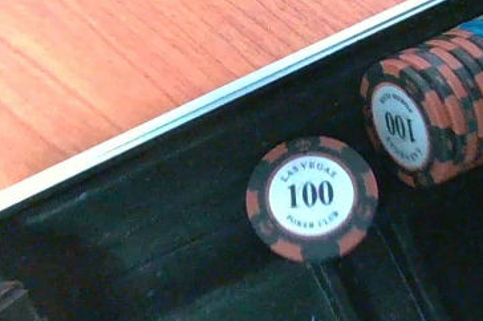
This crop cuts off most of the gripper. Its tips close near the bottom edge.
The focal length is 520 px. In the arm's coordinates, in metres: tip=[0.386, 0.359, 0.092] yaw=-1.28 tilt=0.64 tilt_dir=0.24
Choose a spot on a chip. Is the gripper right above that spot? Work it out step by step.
Chip: pixel (311, 198)
Spot straight below the gripper: (276, 278)
Error right in the image: about 0.010 m
Error up in the image: about 0.024 m
Image right, in the arm's axes = (cos(yaw), sin(yaw)) = (cos(-1.28), sin(-1.28)) = (0.287, -0.958)
Image up, in the arm's axes = (-sin(yaw), cos(yaw)) = (0.958, 0.287)
Move = error right * image right + error up * image up = 0.010 * (0.287, -0.958) + 0.024 * (0.958, 0.287) = (0.026, -0.003) m
Goal = tip + move = (0.386, 0.359) + (0.026, -0.003) = (0.412, 0.356) m
Length of the move = sqrt(0.026^2 + (-0.003)^2) = 0.026 m
Lined up (within 0.02 m)? 0.026 >= 0.02, so no
